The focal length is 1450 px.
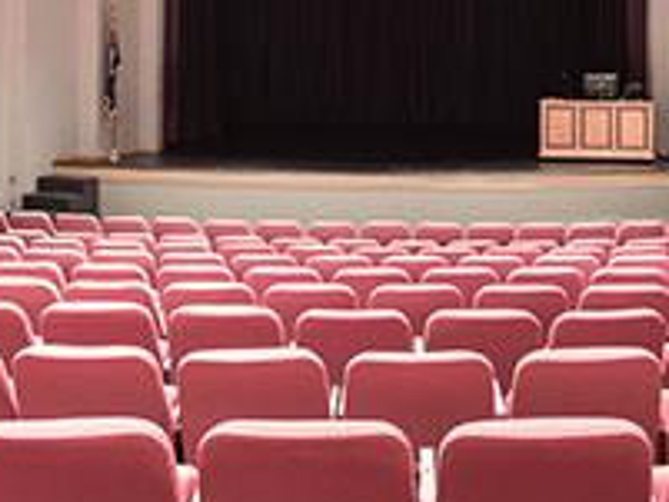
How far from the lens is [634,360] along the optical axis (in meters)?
4.54

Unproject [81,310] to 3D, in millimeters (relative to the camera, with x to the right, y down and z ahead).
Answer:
(-1020, 238, 5988)

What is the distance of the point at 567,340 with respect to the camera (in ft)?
19.3

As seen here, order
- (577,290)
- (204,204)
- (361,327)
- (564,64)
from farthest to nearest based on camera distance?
(564,64) > (204,204) > (577,290) > (361,327)

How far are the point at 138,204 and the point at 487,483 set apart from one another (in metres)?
15.1

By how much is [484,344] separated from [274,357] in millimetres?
1533

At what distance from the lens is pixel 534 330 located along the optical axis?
5.79 metres

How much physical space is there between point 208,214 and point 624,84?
9.72m

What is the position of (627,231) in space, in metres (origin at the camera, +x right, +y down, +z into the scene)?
(2.55, -0.17, 12.50)

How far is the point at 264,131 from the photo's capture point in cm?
2793

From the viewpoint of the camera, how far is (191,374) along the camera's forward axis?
4558 millimetres

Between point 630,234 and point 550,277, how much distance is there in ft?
15.6

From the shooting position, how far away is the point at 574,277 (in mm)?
7857

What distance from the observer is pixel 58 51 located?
19.2 meters

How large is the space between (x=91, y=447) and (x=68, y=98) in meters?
16.7

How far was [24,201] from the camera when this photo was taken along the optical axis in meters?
18.0

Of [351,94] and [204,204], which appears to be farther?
[351,94]

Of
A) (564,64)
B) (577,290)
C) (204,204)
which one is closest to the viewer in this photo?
(577,290)

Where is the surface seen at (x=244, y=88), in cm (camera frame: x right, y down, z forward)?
(-173, -317, 2816)

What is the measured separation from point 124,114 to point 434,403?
16.7 meters

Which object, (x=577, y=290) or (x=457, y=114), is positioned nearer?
(x=577, y=290)

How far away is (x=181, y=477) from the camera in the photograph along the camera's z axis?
12.2ft
